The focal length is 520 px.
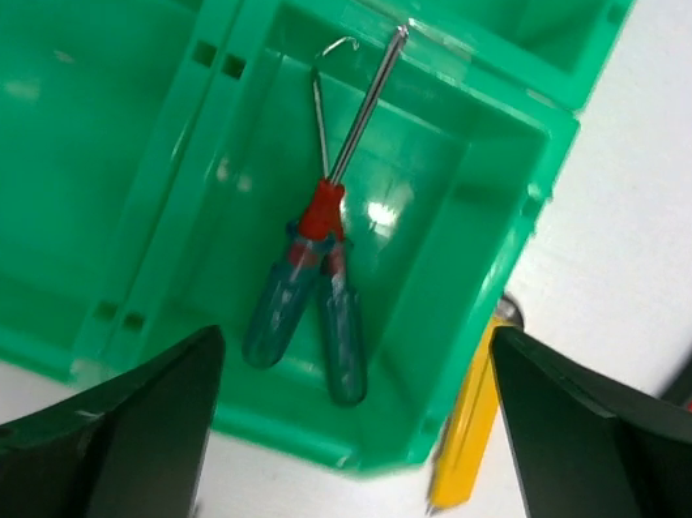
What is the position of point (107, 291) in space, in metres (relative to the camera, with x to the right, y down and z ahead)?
(-0.078, 0.011, 0.169)

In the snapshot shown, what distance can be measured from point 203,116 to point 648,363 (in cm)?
27.0

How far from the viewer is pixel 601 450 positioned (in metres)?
0.082

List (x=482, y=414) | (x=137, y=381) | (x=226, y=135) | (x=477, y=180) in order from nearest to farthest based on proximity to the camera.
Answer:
1. (x=137, y=381)
2. (x=226, y=135)
3. (x=477, y=180)
4. (x=482, y=414)

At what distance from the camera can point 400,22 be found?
0.163 meters

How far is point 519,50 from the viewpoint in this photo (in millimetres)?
169

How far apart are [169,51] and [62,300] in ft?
0.396

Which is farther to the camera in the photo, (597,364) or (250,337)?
(597,364)

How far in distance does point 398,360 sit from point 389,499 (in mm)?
102

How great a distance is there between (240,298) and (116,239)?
3.49 inches

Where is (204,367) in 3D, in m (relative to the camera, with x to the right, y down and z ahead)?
(-0.037, 0.028, 0.136)

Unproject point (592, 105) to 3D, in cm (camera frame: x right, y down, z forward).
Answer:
(12.4, -7.8, 25.4)

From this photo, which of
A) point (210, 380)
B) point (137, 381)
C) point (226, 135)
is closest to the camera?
point (137, 381)

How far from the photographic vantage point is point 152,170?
164mm

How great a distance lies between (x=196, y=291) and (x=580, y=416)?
0.630 feet

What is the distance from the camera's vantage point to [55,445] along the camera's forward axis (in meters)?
0.072

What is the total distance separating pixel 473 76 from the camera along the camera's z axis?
16.9cm

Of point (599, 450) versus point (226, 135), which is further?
point (226, 135)

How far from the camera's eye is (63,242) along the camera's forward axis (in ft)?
0.775

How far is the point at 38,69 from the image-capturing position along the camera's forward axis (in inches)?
8.69

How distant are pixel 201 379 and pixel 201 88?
8.9cm

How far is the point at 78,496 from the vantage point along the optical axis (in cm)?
7.6

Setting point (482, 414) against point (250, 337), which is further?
point (482, 414)
